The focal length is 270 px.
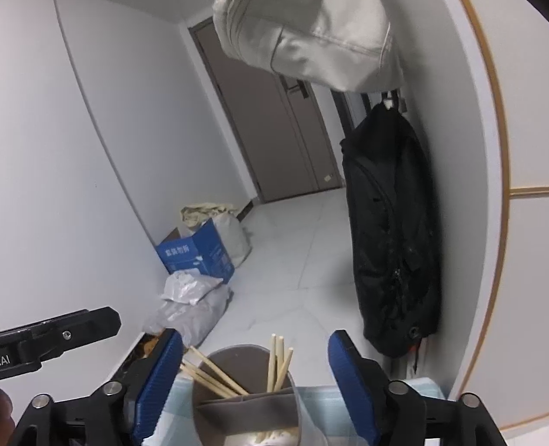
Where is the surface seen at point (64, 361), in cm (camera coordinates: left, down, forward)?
(87.4, 53.8, 74.2)

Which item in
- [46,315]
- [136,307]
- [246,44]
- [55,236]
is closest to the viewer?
[246,44]

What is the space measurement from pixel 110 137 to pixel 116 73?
0.52 metres

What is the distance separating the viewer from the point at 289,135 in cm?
237.8

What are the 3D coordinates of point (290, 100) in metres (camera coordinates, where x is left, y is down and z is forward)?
(-0.152, -1.094, 2.219)

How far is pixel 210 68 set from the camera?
87.61 inches

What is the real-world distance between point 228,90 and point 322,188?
4.253 feet

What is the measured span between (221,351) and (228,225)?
4.578 feet

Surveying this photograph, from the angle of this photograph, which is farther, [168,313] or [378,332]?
[168,313]

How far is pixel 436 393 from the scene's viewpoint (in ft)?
0.84

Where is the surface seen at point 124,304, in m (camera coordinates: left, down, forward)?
(0.743, 0.381, 1.128)

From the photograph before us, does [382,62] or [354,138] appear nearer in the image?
[382,62]

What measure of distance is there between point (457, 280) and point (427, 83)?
0.804 ft

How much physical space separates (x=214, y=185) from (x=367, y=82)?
6.535 feet

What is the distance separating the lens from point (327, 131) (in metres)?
2.26

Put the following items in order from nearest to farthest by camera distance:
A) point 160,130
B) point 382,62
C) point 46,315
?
1. point 382,62
2. point 46,315
3. point 160,130

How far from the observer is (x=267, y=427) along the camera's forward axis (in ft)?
0.73

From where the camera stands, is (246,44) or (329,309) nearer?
(246,44)

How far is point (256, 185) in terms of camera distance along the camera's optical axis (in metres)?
2.68

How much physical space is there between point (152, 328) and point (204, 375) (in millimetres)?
1127

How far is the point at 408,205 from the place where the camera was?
1.105ft

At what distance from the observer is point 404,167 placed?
336mm

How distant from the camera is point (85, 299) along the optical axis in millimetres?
941
